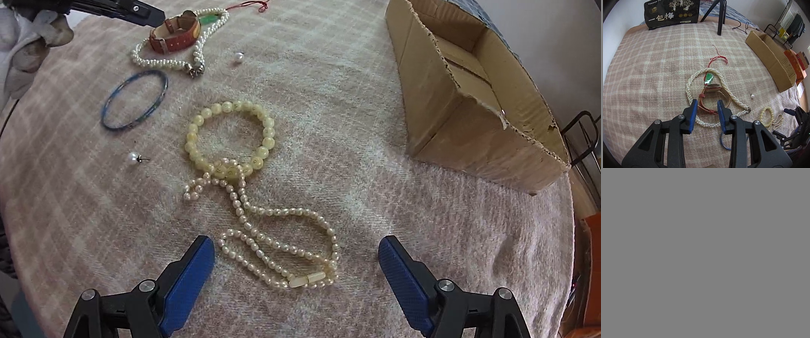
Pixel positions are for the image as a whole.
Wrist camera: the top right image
1. Give the depth of the jade pendant at (x=709, y=78) relative to the camera. In centimeters, please.
17.5 centimeters.
2. Check whether the distance from the camera to the watch at (x=713, y=98) exceeds 29 centimeters. Reply YES or NO.
NO.
3. What's the distance from my viewpoint to the point at (x=693, y=125) in centimeters?
7.2 centimeters.
